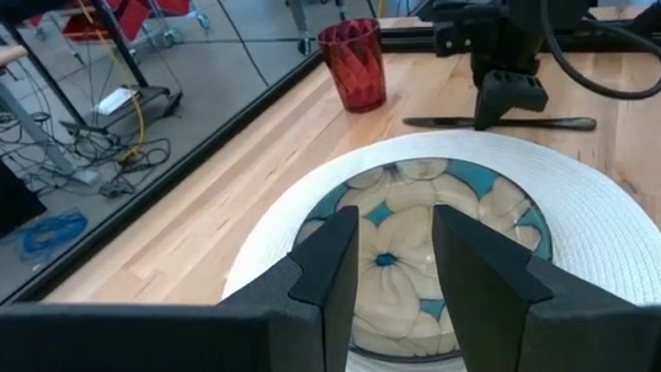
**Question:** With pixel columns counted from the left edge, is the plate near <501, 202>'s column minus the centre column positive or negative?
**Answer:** Positive.

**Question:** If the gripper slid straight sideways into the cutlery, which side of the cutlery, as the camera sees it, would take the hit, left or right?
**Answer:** Left.

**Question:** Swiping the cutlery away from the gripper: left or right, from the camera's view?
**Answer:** Right.

